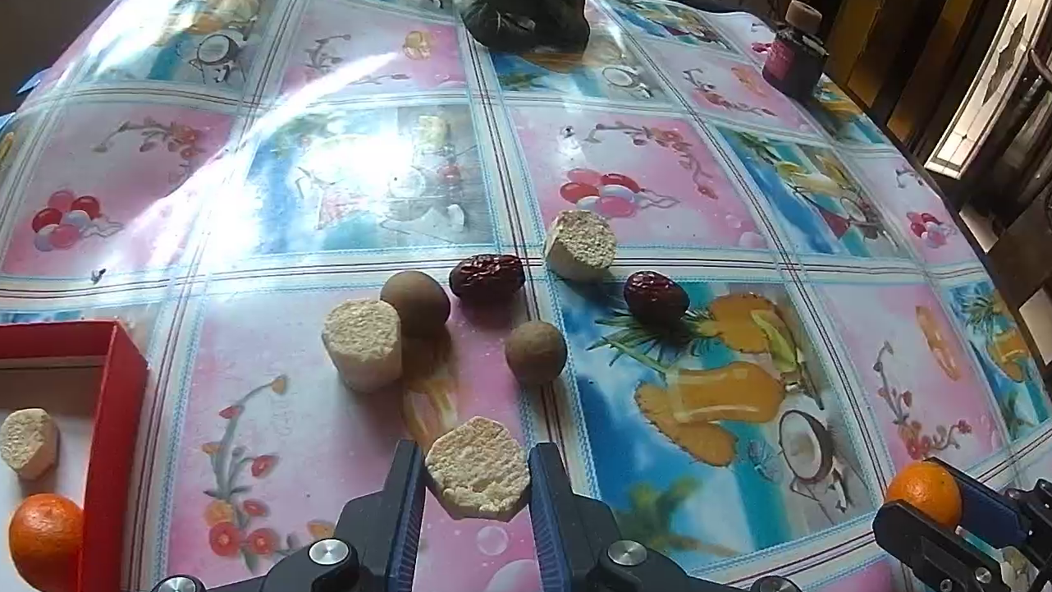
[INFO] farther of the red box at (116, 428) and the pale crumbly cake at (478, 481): The red box
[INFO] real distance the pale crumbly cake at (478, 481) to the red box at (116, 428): 130 mm
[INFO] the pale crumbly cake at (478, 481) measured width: 23 mm
